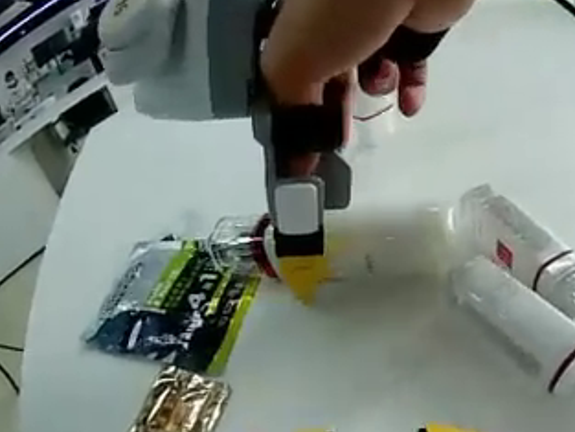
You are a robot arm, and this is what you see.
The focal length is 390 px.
Seen from the camera, the round white table at pixel [500, 120] lies at a depth of 34.4 cm.
Looking at the spot at [434, 98] and the spot at [114, 337], the one further back is the spot at [434, 98].
From the viewpoint of this photo, the spot at [243, 357] is 22.9 cm away.
In camera coordinates, the spot at [280, 206] has a depth of 18.5 cm.
